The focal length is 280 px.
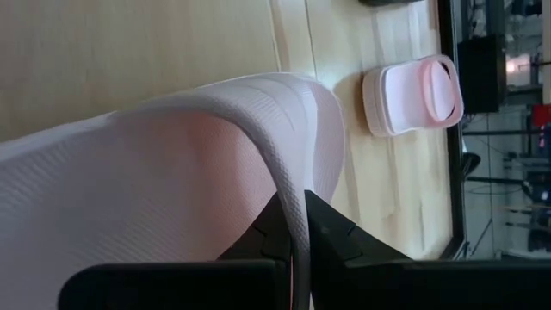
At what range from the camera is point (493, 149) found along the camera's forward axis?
307.5cm

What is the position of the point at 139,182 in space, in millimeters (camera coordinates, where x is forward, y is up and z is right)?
(138, -14, -66)

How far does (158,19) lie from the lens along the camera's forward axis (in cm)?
16.1

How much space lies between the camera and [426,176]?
1.477ft

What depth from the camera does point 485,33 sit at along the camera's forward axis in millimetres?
2626

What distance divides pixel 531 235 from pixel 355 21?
13.806ft

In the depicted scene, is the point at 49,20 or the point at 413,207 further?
the point at 413,207

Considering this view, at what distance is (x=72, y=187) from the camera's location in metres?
0.123

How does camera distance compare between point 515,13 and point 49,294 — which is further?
point 515,13

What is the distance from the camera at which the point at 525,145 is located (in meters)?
2.933

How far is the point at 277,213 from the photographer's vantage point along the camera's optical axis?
82mm

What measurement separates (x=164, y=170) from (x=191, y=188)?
1.7 centimetres

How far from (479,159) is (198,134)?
1.919ft

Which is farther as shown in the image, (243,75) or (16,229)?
(243,75)

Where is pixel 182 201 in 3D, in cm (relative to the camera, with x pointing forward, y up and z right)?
(14.7, -2.5, -4.9)

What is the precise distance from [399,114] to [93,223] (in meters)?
0.308

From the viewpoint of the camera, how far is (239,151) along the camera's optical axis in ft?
0.509

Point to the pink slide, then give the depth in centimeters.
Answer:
[164, 172], 14.3 centimeters
